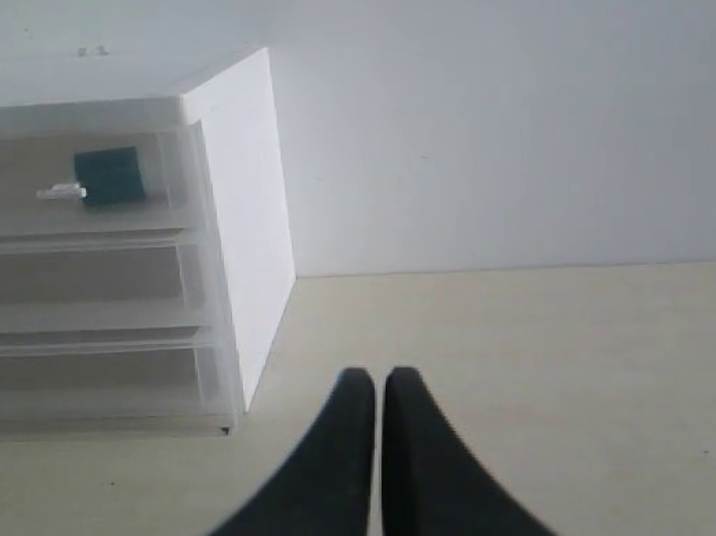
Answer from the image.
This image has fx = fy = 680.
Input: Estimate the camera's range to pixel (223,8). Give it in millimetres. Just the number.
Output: 611
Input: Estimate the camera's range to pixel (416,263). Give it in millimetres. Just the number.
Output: 711
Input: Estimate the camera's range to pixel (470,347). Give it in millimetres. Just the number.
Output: 575
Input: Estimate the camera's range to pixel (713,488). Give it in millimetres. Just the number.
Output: 403
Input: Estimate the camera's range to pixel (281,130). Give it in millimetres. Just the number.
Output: 657
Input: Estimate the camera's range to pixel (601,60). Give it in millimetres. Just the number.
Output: 606
